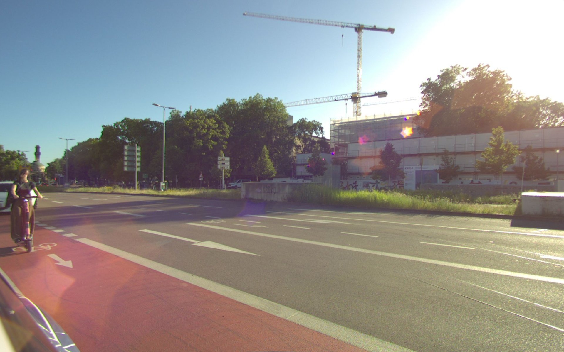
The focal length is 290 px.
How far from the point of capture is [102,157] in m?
79.3

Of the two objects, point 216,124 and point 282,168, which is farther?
point 282,168

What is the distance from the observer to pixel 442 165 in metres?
41.2

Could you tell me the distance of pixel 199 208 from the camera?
594 inches

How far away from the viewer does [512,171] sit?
3925 cm

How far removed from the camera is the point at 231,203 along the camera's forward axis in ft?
58.3

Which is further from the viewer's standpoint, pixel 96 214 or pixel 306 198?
pixel 306 198

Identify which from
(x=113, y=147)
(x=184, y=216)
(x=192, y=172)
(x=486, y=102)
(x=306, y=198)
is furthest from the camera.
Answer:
(x=113, y=147)

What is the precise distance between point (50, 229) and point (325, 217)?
907cm

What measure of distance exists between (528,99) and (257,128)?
57927 millimetres

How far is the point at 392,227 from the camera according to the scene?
8.39m

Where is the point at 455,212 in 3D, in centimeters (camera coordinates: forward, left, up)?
(1095, -665, -137)

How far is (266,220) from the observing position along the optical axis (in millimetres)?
10338

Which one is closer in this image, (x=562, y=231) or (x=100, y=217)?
(x=562, y=231)

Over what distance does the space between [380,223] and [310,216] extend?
2913 millimetres

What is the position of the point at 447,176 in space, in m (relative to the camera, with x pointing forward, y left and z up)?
(40.63, -23.59, -0.17)

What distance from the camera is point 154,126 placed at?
3089 inches

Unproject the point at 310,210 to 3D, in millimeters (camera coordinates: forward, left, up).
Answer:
(13096, -1493, -1552)

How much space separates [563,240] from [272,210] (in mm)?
9730

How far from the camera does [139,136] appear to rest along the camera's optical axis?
77399mm

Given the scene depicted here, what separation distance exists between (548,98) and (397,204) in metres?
63.6

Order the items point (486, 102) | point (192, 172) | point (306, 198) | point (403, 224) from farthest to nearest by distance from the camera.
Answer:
point (192, 172) > point (486, 102) > point (306, 198) > point (403, 224)

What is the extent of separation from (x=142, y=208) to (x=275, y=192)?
7.26 m
